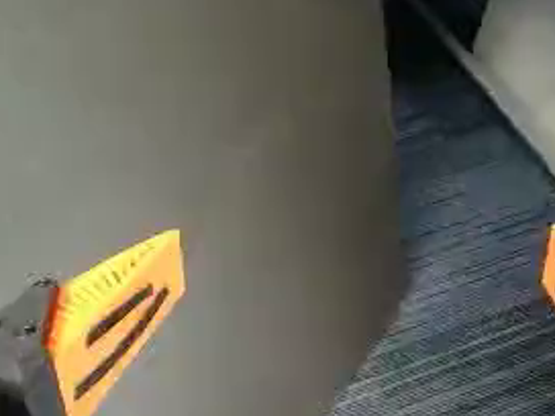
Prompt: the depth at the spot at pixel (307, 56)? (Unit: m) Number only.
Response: 0.541

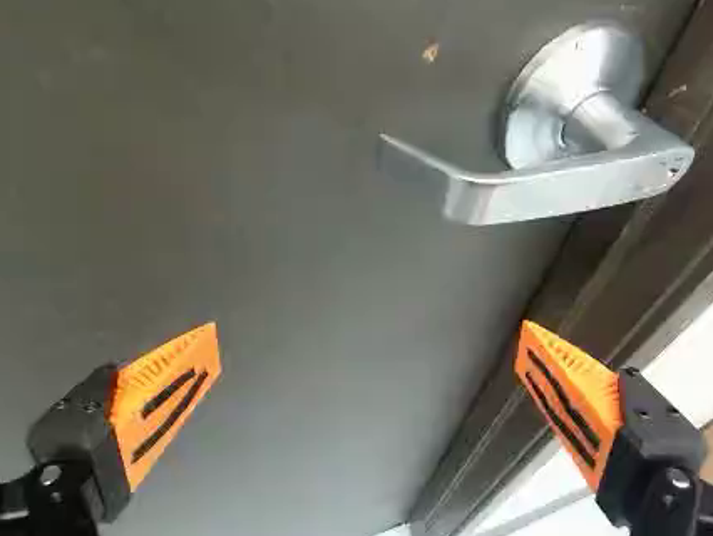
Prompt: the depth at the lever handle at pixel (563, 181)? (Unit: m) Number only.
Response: 0.160

